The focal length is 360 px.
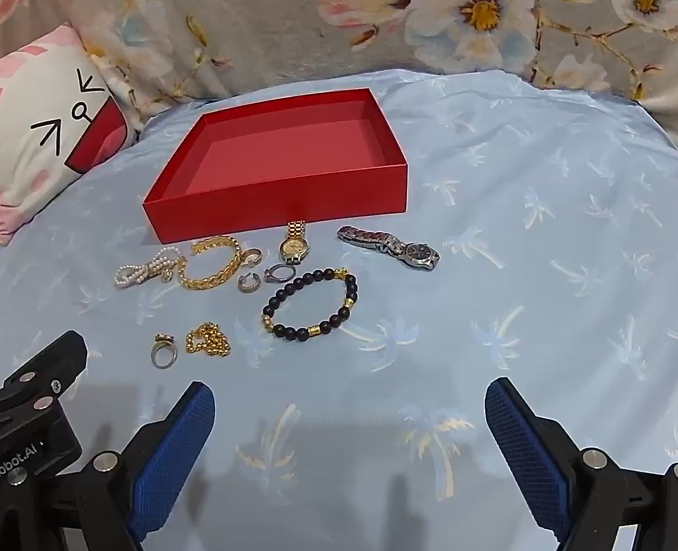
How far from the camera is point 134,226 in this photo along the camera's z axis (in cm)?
35.9

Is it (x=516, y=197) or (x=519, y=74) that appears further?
(x=519, y=74)

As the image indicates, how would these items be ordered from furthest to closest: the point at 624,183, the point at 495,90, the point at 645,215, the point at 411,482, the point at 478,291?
the point at 495,90 → the point at 624,183 → the point at 645,215 → the point at 478,291 → the point at 411,482

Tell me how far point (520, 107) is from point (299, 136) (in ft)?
1.084

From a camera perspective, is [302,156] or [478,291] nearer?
[478,291]

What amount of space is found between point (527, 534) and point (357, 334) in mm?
162

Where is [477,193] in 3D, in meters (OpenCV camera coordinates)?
(0.138, -0.084, 0.336)

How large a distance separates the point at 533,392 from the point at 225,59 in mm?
669

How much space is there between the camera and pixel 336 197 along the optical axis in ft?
1.007

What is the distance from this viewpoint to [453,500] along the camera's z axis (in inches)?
5.84

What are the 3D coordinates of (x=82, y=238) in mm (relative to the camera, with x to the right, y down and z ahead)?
(-314, -48, 358)

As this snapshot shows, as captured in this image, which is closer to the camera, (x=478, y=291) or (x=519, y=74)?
(x=478, y=291)

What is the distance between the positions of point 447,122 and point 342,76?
0.241m

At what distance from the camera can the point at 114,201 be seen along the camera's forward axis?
0.411 meters

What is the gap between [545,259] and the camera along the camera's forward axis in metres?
0.264

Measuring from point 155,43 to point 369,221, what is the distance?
0.569m

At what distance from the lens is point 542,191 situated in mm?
328

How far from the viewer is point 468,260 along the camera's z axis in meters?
0.271

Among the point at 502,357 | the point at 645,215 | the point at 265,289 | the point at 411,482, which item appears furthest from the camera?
the point at 645,215

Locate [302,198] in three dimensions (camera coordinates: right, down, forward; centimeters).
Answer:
(-3.1, -6.6, 30.5)

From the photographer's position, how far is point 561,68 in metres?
0.470

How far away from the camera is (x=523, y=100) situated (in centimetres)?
45.5

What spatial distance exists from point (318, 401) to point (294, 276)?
0.108 meters
